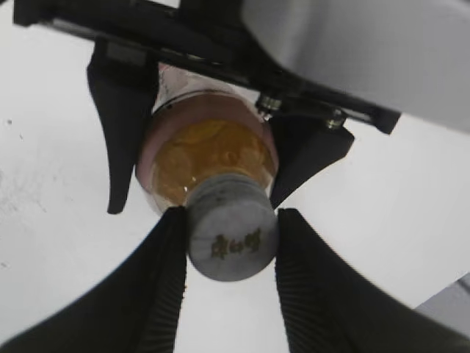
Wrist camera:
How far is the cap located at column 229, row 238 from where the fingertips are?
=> 26 millimeters
